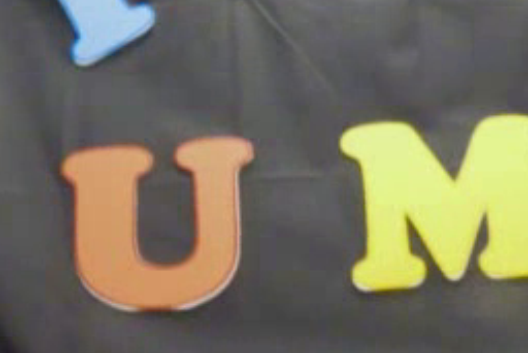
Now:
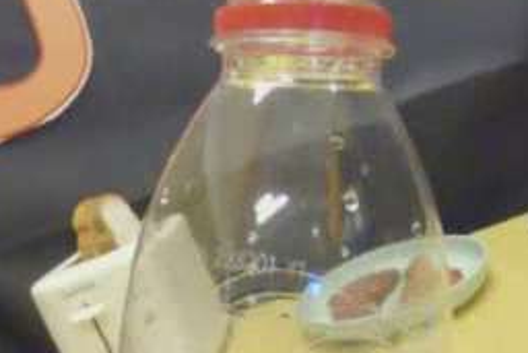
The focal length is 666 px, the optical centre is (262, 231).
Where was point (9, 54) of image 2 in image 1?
[166, 238]
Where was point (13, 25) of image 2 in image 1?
[177, 215]
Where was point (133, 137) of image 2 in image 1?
[247, 346]
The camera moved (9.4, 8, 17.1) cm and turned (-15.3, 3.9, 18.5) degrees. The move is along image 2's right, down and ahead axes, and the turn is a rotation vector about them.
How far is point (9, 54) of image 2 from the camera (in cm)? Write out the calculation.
Match in image 1: (166, 238)
Lens distortion: too large to triangulate
Depth by eye ≈ 83.4 cm
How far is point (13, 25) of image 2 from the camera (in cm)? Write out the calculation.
Match in image 1: (177, 215)
Lens distortion: too large to triangulate
Depth by eye ≈ 82.9 cm
